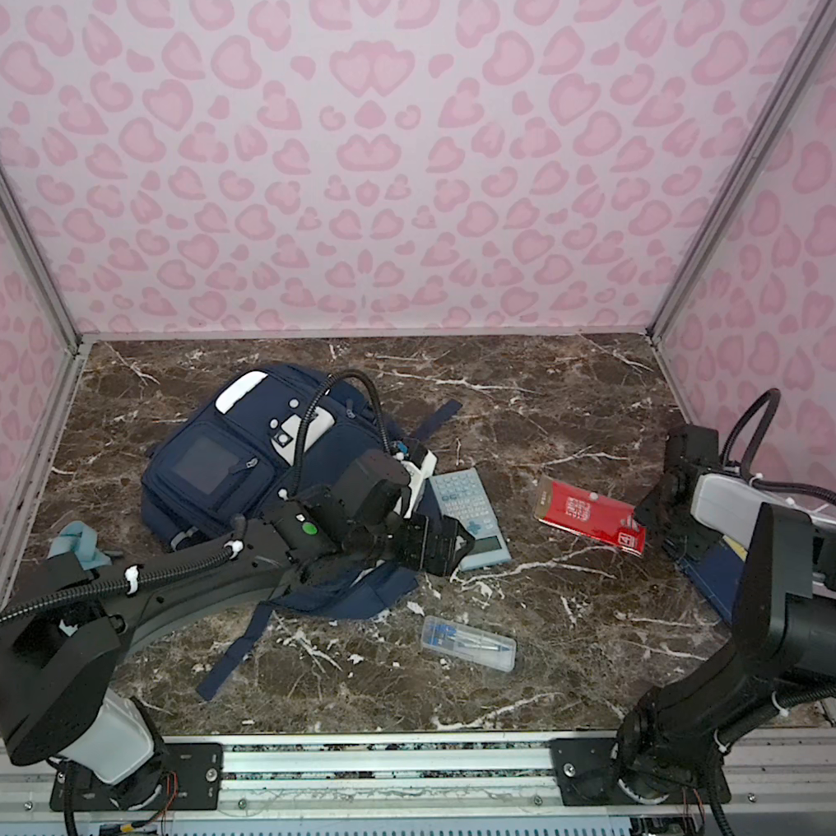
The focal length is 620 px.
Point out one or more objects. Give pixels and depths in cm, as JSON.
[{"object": "clear plastic pen case", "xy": [472, 644], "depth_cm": 84.0}, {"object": "right aluminium corner post", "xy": [712, 234], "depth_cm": 106.0}]
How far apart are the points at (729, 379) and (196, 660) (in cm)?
98.9
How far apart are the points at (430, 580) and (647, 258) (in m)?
0.72
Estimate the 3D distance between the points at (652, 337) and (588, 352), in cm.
16.0
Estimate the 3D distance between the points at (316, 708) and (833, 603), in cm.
58.1
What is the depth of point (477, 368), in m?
1.18
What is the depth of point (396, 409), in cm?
111.2
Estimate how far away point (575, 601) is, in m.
0.89
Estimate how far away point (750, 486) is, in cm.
62.8
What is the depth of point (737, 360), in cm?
104.5
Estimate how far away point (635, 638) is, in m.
0.85
